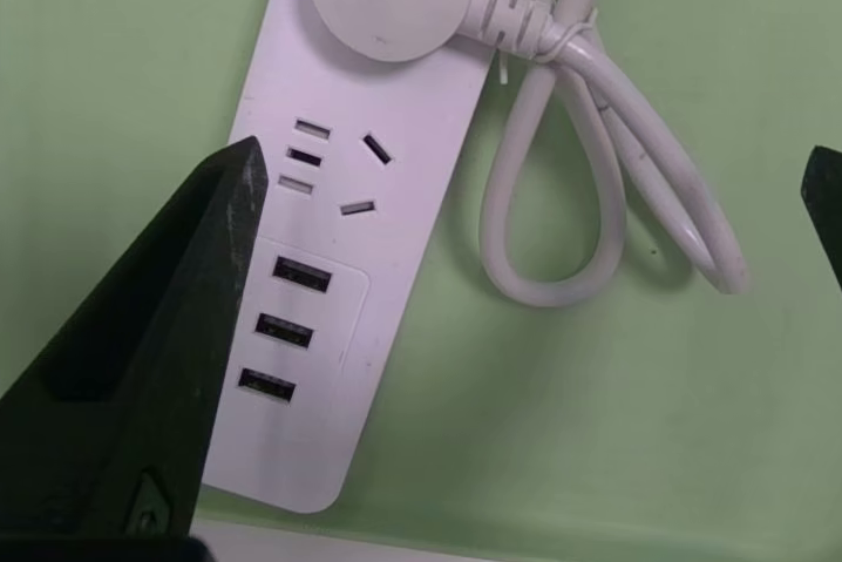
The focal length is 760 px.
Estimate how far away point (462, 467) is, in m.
0.21
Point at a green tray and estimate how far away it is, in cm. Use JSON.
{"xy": [644, 435], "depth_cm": 20.8}
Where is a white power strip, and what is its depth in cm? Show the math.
Position in the image: (357, 122)
Opposite edges: (240, 103), (454, 165)
Size in the image = √((454 − 240)² + (165 − 103)²) = 223 px
Actual size ≈ 5.0 cm
Distance = focal length × actual size ÷ size in the image = 760 × 5.0 ÷ 223 = 17.0 cm
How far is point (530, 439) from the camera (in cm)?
20.8
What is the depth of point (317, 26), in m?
0.17
